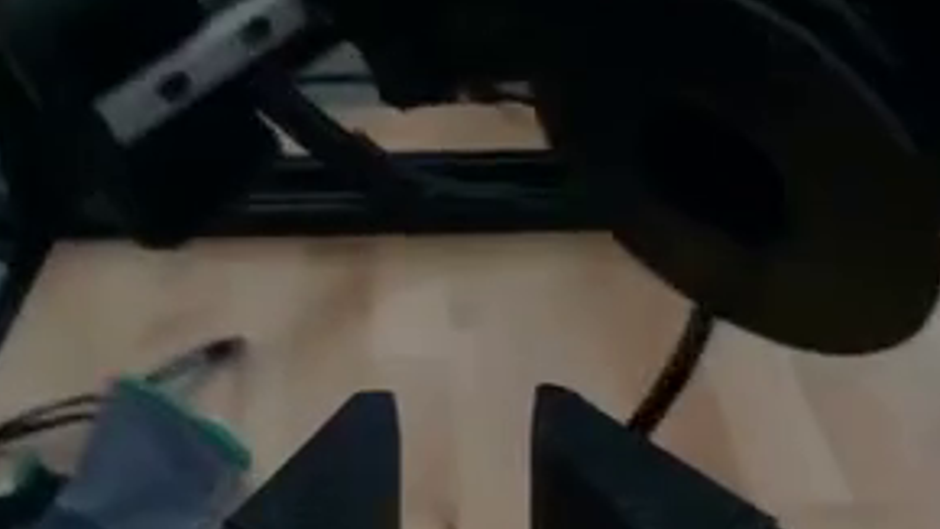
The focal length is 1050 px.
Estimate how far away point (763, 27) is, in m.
0.131
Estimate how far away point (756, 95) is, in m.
0.136
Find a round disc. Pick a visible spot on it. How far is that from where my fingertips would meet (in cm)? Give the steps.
Where the fingertips would meet: pixel (466, 435), depth ~ 10.9 cm
Round disc: pixel (737, 150), depth ~ 14.9 cm
Ahead = object depth - fingertip depth = 14.9 - 10.9 = 4.0 cm
Right of the fingertips ~ 4.2 cm
Down from the fingertips ~ -3.3 cm
Straight-line distance = sqrt(ahead**2 + right**2 + down**2) = sqrt(4.0**2 + 4.2**2 + (-3.3)**2) = 6.7 cm
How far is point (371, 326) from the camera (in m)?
0.578
